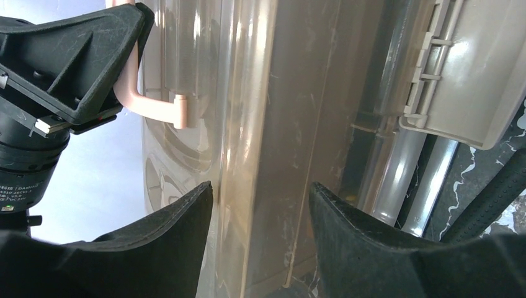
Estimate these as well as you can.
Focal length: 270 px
the handle seen at 505,187 distance from fingertips: 8.1 inches
